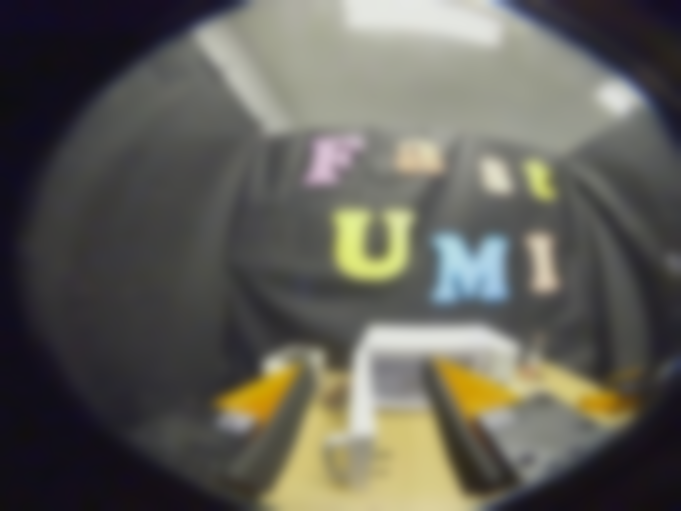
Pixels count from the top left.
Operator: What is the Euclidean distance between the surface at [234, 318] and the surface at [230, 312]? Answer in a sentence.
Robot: In the real scene, the surface at [234, 318] and the surface at [230, 312] are separated by 1.3 inches, point to point.
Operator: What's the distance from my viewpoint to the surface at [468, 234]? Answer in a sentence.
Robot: The z-distance from the camera to the surface at [468, 234] is 34.1 inches.
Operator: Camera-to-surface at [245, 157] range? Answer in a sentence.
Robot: The camera sees the surface at [245, 157] at a depth of 42.8 inches.
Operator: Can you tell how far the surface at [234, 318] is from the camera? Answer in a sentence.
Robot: The range from the camera to the surface at [234, 318] is 37.3 inches.
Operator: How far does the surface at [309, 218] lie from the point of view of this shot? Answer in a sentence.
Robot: The surface at [309, 218] appears at a camera distance of 39.2 inches.
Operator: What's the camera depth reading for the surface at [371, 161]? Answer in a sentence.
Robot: From the viewpoint of this photo, the surface at [371, 161] is 40.8 inches away.
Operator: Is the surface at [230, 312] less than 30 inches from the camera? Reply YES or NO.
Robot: NO
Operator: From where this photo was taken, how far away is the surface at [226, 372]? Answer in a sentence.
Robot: The surface at [226, 372] has a depth from the camera of 34.3 inches.
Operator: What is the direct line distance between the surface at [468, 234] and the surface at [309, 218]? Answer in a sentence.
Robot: Measured point to point, the surface at [468, 234] and the surface at [309, 218] are 27.9 inches apart.
